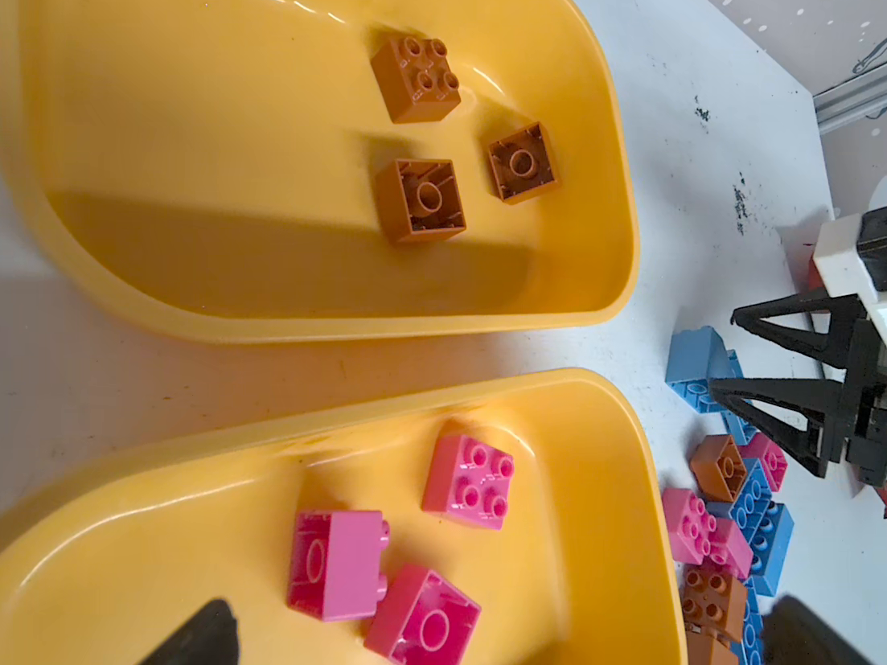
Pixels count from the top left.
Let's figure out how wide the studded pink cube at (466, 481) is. Maybe 0.037 m.
